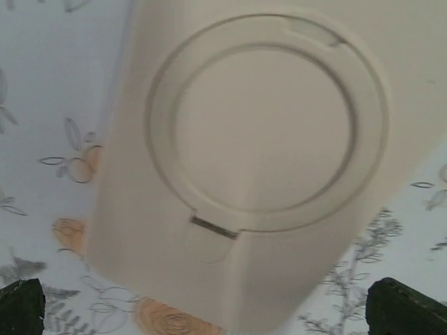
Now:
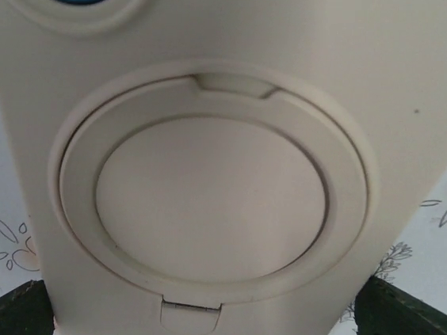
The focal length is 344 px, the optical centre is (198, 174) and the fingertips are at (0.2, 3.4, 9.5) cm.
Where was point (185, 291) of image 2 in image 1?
[215, 209]
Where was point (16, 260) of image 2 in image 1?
[69, 168]
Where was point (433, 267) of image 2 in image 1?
[416, 250]
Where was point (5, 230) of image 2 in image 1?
[73, 136]
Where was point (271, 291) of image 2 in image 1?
[287, 225]
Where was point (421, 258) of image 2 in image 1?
[407, 239]
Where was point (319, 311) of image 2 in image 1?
[312, 260]
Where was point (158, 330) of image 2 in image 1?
[178, 249]
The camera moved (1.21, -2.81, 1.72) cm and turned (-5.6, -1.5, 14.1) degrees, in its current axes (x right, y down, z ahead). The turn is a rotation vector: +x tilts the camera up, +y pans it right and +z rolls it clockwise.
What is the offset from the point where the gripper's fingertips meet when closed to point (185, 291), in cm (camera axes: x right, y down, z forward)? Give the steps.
Same point in image 1: (215, 209)
Lens distortion: small
Corrected for the turn = (215, 209) rotated by (5.6, 1.5, -14.1) degrees = (228, 169)
Parallax in y = 169 − 291 = -122 px
Pixels from centre = 169 − 174 = -5 px
Depth = (focal length × move down − pixels from centre × move ahead) / parallax = (344 × (-2.81) − (-5) × 1.72) / (-122) = (-966.64 − (-8.6)) / (-122) = -958.04 / (-122) = 7.9 cm
Right of the camera = (x − centre x) × depth / focal length = (185 − 198) × 7.9 / 344 = -0.3 cm
Down from the camera = (y − centre y) × depth / focal length = (291 − 174) × 7.9 / 344 = 2.7 cm
From the fingertips = (right, down, depth) − fingertips = (-0.3, 2.7, 7.9) − (0.2, 3.4, 9.5) = (-0.5, -0.7, -1.6) cm
Would closing now pinch that exact spot? maybe
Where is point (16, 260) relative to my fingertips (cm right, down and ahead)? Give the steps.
Same point in image 1: (69, 168)
Lens distortion: small
Corrected for the turn = (69, 168) rotated by (5.6, 1.5, -14.1) degrees = (77, 165)
Parallax in y = 165 − 260 = -95 px
Pixels from centre = 165 − 174 = -9 px
Depth = (focal length × move down − pixels from centre × move ahead) / parallax = (344 × (-2.81) − (-9) × 1.72) / (-95) = (-966.64 − (-15.48)) / (-95) = -951.16 / (-95) = 10.0 cm
Right of the camera = (x − centre x) × depth / focal length = (16 − 198) × 10.0 / 344 = -5.3 cm
Down from the camera = (y − centre y) × depth / focal length = (260 − 174) × 10.0 / 344 = 2.5 cm
From the fingertips = (right, down, depth) − fingertips = (-5.3, 2.5, 10.0) − (0.2, 3.4, 9.5) = (-5.5, -0.9, 0.5) cm
Would closing now pinch that exact spot? no
